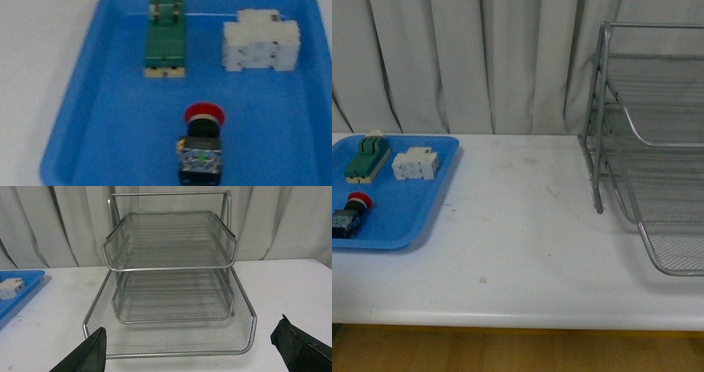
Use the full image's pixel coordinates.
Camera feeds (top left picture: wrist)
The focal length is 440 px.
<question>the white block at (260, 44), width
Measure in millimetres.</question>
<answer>79 mm</answer>
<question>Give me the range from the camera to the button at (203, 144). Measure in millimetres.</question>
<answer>378 mm</answer>
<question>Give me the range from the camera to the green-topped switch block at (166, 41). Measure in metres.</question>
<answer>0.490 m</answer>
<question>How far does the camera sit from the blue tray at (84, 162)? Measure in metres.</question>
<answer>0.420 m</answer>
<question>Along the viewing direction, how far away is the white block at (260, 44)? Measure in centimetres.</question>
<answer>46.5 cm</answer>
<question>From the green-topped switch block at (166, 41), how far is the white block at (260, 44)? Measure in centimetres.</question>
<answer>10.3 cm</answer>
